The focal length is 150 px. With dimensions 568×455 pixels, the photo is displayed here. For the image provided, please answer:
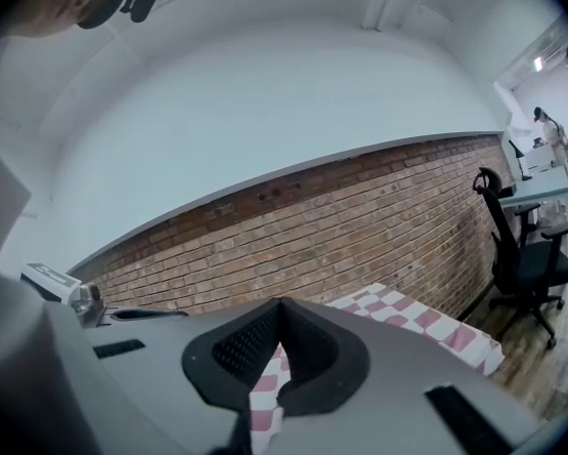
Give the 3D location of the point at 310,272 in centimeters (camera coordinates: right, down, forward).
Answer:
(12.9, 21.7, 73.4)

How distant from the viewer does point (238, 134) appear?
648 mm

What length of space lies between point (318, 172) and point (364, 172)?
0.261m

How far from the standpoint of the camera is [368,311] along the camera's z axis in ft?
1.707

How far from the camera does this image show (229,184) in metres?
0.638

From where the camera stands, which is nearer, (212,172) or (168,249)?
(212,172)

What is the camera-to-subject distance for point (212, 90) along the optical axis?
0.665 meters

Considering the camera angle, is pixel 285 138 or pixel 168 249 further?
pixel 168 249

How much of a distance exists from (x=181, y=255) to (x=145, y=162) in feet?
1.841

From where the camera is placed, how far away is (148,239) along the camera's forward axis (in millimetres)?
769

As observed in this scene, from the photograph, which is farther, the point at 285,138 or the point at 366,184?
the point at 366,184

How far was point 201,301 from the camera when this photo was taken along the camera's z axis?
0.738m

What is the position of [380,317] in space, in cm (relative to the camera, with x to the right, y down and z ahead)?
(33.9, 32.0, 45.5)

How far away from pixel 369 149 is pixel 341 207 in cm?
34.0

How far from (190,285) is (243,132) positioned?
0.828m

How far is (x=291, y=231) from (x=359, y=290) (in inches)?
18.13

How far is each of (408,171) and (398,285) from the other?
67.2 centimetres

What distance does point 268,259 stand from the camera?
0.744 m

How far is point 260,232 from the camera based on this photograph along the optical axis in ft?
2.473

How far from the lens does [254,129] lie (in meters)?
0.648

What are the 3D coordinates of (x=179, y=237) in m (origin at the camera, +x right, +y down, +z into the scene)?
(-0.575, 0.056, 0.763)
